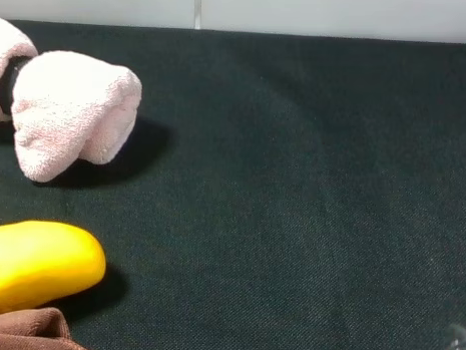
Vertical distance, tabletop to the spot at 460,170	0.0 inches.
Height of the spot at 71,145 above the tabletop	1.5 inches.
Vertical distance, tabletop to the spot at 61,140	1.7 inches.
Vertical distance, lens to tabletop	14.8 inches.
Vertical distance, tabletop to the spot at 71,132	1.9 inches.
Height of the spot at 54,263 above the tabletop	1.7 inches.
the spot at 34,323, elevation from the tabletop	2.0 inches.
